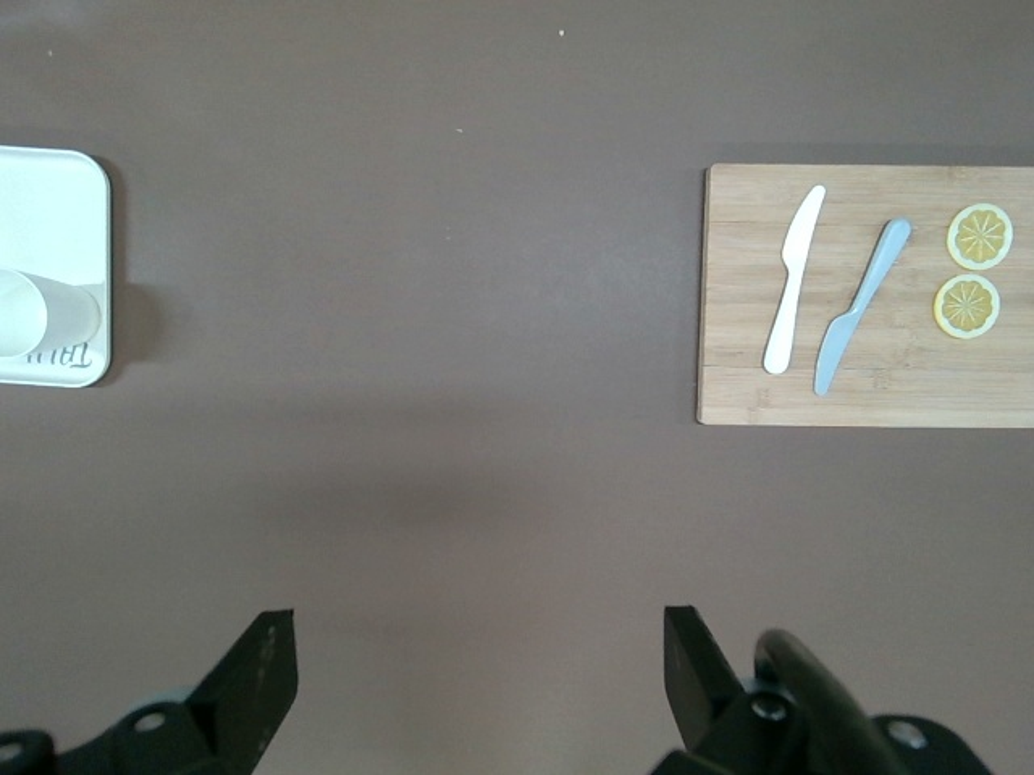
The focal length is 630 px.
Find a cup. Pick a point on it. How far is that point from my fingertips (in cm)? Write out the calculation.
Where the fingertips would meet: pixel (479, 617), depth ~ 16.4 cm
Cup: pixel (49, 314), depth ~ 54.1 cm
Ahead = object depth - fingertip depth = 54.1 - 16.4 = 37.7 cm
Right of the fingertips ~ -40.1 cm
Down from the fingertips ~ -12.6 cm
Total distance = sqrt(ahead**2 + right**2 + down**2) = sqrt(37.7**2 + (-40.1)**2 + (-12.6)**2) = 56.5 cm
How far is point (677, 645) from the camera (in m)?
0.133
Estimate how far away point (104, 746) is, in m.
0.099
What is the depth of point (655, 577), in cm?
61.4
